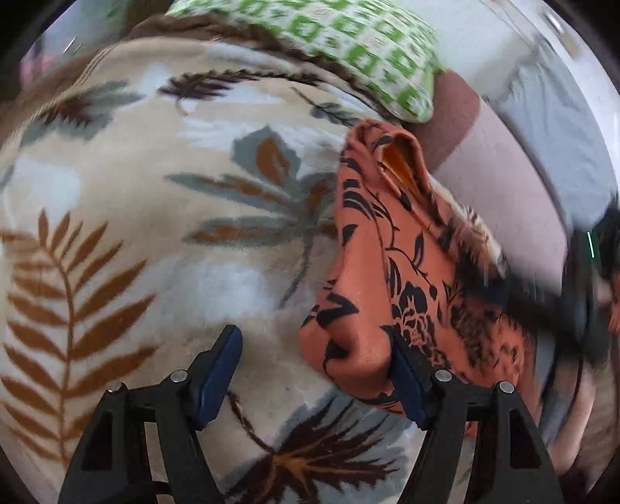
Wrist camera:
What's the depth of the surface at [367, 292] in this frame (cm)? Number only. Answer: 10.0
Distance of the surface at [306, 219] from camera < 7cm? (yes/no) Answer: No.
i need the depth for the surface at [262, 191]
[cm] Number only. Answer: 16.2
